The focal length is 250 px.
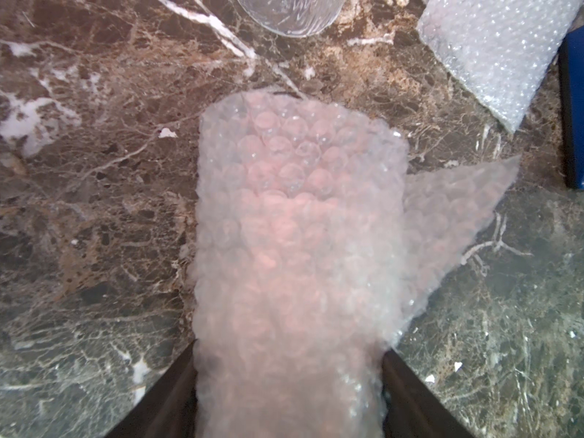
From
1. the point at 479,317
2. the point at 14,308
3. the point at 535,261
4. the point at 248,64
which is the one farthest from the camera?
the point at 535,261

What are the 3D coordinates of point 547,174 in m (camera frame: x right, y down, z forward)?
(0.251, -0.041, 0.246)

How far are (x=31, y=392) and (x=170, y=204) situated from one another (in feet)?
0.34

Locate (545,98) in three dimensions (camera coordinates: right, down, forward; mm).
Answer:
(254, -114, 249)

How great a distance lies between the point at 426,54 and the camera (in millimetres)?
201

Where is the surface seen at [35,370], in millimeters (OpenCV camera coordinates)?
(-123, 68, 117)

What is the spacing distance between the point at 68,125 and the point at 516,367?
1.204 feet

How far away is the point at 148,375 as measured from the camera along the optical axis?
13.2 centimetres

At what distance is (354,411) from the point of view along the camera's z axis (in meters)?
0.08

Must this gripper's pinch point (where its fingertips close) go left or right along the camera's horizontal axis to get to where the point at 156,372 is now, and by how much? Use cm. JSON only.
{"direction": "left", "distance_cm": 7.2}

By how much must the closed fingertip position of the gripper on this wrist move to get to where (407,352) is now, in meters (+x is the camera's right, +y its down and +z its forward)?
(0.087, 0.044, 0.090)

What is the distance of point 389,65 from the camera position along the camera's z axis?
7.45 inches

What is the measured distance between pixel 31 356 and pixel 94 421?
0.141 feet

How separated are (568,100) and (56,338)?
17.70 inches

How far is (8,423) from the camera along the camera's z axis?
0.11 m

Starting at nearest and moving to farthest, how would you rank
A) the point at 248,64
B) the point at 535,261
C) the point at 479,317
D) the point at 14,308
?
the point at 14,308 < the point at 248,64 < the point at 479,317 < the point at 535,261

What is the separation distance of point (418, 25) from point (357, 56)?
6.5 centimetres

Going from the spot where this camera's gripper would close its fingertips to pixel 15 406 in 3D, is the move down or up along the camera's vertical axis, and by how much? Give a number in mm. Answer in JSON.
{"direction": "down", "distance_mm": 35}

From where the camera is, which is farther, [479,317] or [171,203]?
[479,317]

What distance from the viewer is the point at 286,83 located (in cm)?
16.2

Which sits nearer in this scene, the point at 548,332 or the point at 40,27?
the point at 40,27

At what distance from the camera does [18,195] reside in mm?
116

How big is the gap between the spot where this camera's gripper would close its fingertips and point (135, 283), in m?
0.09

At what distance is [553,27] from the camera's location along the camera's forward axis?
0.23 m

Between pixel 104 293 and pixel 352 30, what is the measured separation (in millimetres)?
226

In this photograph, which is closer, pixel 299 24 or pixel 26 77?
pixel 26 77

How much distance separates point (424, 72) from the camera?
0.20 metres
